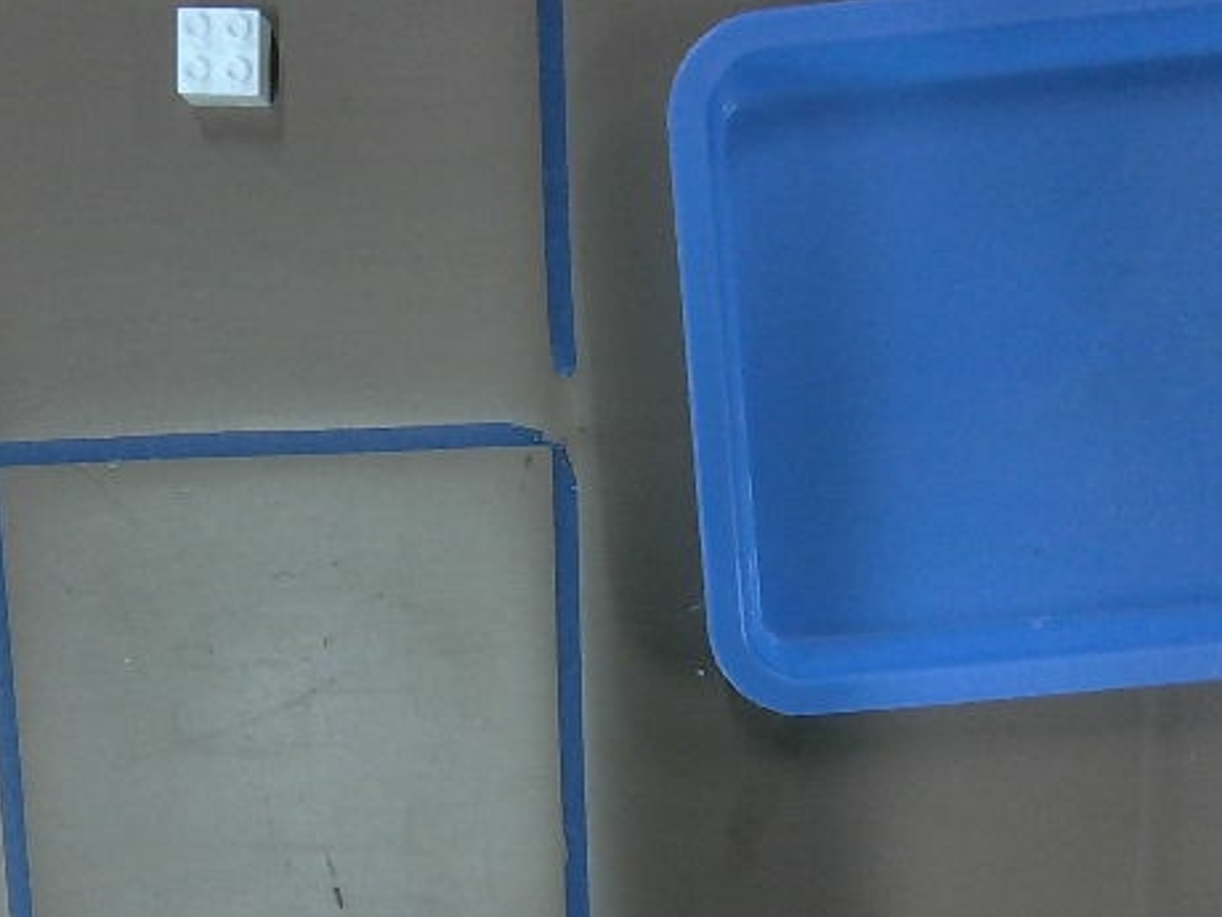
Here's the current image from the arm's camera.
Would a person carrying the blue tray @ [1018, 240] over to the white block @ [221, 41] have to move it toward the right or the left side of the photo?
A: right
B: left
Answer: B
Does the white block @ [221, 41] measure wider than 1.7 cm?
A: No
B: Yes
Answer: B
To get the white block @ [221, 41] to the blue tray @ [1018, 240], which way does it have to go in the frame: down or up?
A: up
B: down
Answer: B
